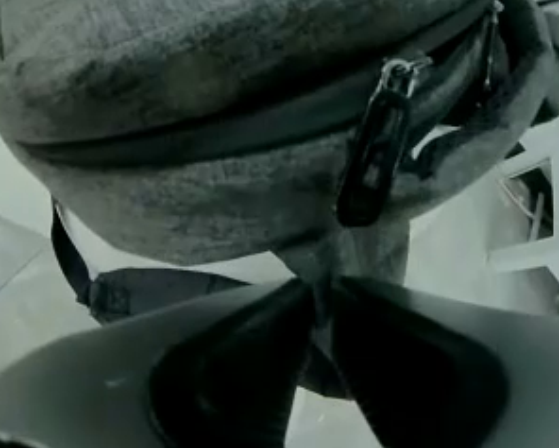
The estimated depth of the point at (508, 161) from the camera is 84 cm.
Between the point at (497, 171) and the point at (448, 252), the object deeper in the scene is the point at (497, 171).
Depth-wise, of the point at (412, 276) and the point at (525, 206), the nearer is the point at (412, 276).
